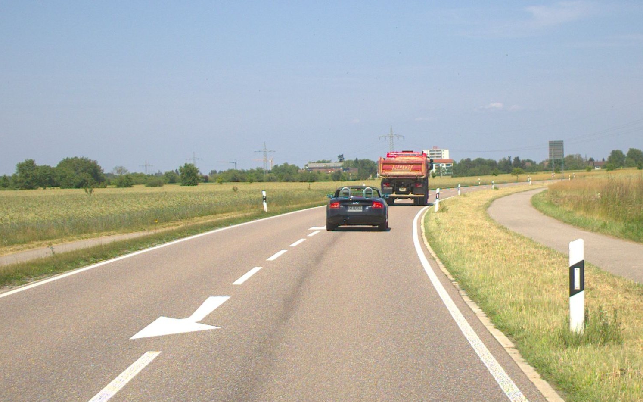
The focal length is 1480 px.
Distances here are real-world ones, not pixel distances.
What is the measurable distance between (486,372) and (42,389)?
3472 mm

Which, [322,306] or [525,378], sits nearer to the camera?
[525,378]

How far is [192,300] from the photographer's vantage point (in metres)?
18.1

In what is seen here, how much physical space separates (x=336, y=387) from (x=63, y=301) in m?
7.89

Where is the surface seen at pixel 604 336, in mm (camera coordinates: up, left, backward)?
(-1132, -2380, -12380)

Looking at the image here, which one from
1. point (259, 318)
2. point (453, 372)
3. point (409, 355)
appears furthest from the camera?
point (259, 318)

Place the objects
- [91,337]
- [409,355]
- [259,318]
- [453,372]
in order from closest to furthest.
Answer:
[453,372], [409,355], [91,337], [259,318]

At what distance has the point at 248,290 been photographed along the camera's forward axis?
19689 millimetres

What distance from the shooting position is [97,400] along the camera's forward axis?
10.0 metres

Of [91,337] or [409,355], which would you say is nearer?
[409,355]

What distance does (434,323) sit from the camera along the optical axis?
50.6 feet

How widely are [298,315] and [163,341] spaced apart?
9.36ft

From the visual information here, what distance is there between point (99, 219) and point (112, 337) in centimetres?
4411

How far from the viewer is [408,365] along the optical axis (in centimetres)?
1198

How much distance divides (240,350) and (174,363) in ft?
3.29

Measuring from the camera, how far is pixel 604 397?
9.85m

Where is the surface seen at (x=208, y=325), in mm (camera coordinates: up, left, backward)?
(-1257, 1155, -15080)

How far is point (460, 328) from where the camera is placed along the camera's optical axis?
15.1 m

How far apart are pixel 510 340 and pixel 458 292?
17.9 feet

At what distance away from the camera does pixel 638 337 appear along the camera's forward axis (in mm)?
13324

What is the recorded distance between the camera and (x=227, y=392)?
412 inches

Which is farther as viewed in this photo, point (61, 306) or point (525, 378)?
point (61, 306)

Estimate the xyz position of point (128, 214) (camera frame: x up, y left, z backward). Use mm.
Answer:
(-583, 8238, -63203)
